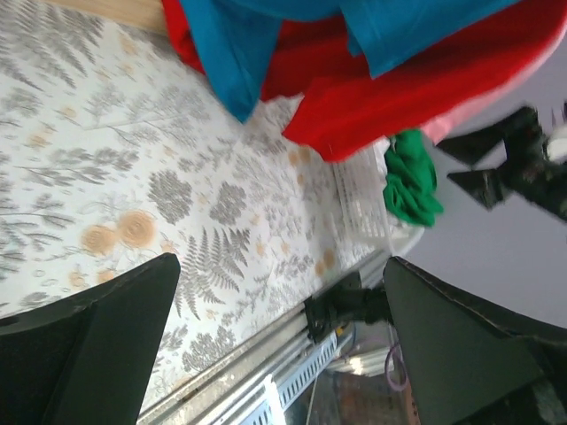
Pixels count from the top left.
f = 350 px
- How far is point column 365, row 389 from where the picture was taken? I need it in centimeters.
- Somewhere near 77.7 cm.
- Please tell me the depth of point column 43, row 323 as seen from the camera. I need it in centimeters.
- About 7.3 cm from the camera.
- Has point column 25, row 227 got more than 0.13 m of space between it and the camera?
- Yes
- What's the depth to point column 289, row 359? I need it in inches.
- Point column 289, row 359 sits about 21.1 in away.
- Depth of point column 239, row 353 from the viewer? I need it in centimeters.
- Maybe 45.7 cm.
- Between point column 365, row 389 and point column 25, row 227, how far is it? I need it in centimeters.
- ~74.0 cm
